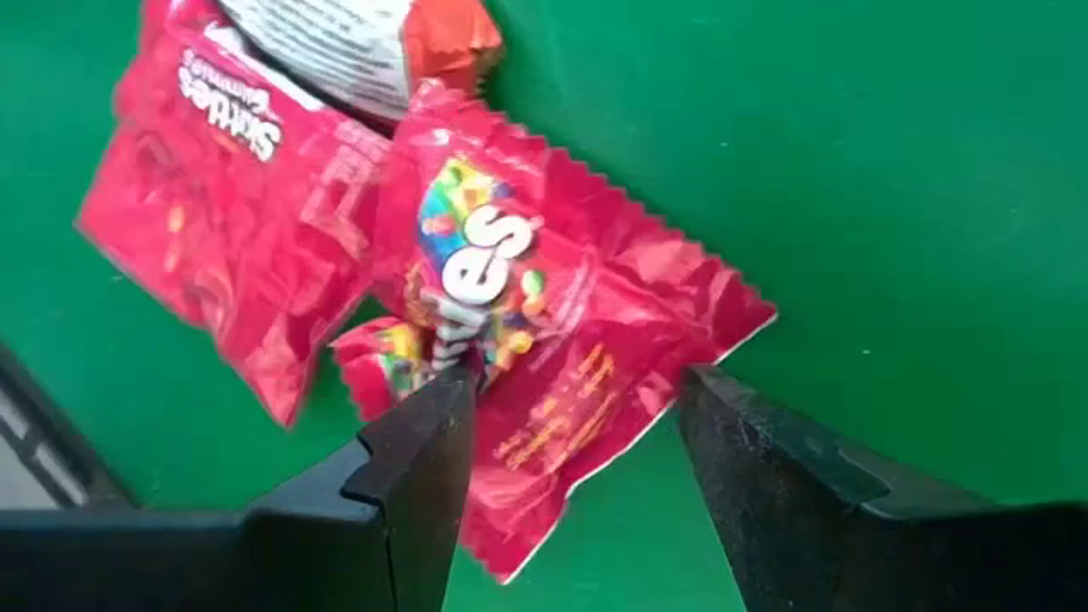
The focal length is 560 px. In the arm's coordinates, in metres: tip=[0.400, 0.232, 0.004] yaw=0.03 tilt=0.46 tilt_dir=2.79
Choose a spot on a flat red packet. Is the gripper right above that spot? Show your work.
Flat red packet: at (544, 342)
Going straight down, the gripper lands at: (595, 398)
Gap right in the picture ≈ -0.005 m
Gap up in the picture ≈ 0.014 m
Picture right, in the arm's axes = (cos(yaw), sin(yaw)) = (cos(0.03), sin(0.03)) = (1.000, 0.030)
Picture up, in the arm's axes = (-sin(yaw), cos(yaw)) = (-0.030, 1.000)
Move = gap right × picture right + gap up × picture up = -0.005 × (1.000, 0.030) + 0.014 × (-0.030, 1.000) = (-0.005, 0.014) m
New position = tip + move = (0.400, 0.232) + (-0.005, 0.014) = (0.395, 0.246) m
Distance to move = √((-0.005)² + 0.014²) = 0.015 m
Lined up (within 0.02 m)? 0.015 < 0.02, so yes
